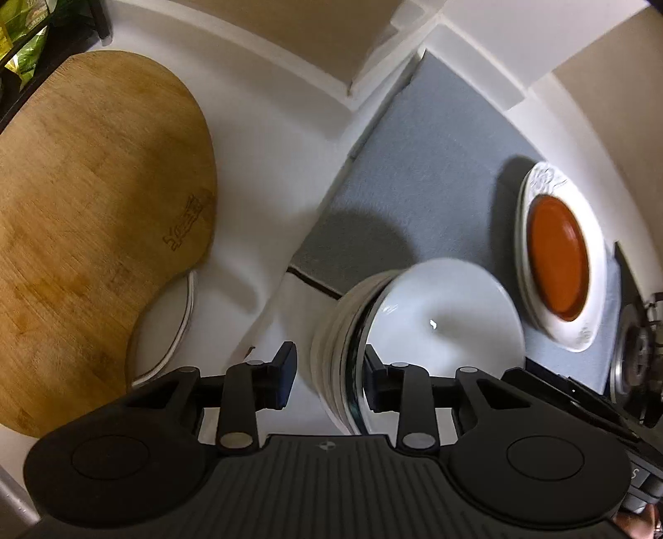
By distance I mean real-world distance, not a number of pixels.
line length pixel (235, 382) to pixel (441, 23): 406 mm
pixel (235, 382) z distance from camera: 86 mm
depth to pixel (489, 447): 53 mm
